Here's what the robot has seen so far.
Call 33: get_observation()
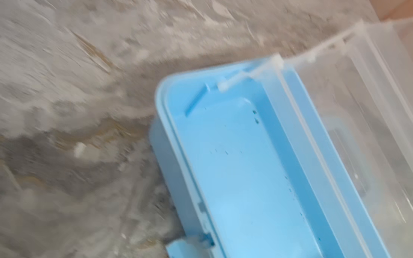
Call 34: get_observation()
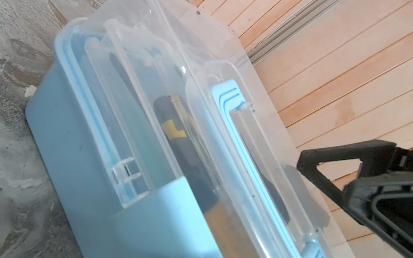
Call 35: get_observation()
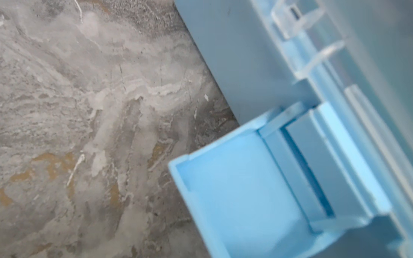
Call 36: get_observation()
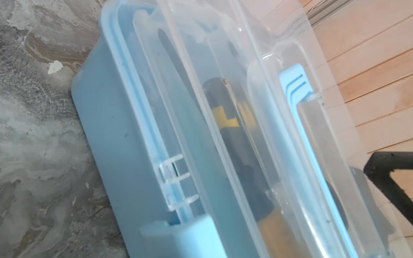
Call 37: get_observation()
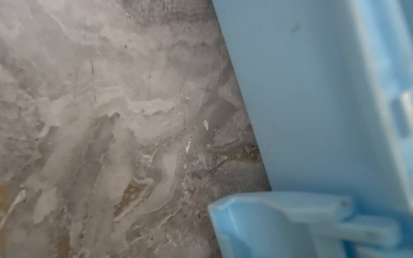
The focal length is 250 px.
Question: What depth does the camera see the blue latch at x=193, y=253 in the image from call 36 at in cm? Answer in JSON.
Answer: {"result_cm": 8.7}

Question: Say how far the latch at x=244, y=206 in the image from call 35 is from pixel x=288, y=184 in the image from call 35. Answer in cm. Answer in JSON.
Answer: {"result_cm": 1.9}

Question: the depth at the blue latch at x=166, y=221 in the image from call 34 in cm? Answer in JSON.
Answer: {"result_cm": 10.4}

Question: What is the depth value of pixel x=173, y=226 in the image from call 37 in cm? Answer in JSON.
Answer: {"result_cm": 10.2}

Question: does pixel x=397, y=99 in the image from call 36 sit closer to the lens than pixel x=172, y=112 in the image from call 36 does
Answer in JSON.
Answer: {"result": false}

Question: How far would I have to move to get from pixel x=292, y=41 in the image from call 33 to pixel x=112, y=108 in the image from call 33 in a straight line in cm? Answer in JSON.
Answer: {"result_cm": 29.4}

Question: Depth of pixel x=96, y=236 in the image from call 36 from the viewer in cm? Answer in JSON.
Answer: {"result_cm": 15.7}

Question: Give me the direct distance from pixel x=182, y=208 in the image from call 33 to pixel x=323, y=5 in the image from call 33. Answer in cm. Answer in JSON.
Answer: {"result_cm": 45.3}

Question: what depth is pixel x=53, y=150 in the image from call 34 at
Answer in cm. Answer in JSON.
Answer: {"result_cm": 16.7}

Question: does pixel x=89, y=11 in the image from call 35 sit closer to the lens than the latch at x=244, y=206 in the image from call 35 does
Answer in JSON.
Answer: {"result": false}

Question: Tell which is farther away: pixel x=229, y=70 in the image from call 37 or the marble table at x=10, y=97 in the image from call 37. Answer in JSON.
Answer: {"result": "pixel x=229, y=70 in the image from call 37"}

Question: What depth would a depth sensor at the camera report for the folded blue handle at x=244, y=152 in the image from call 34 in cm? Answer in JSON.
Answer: {"result_cm": 13.1}

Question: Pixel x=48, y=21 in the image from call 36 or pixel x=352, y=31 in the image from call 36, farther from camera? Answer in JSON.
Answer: {"result": "pixel x=352, y=31 in the image from call 36"}

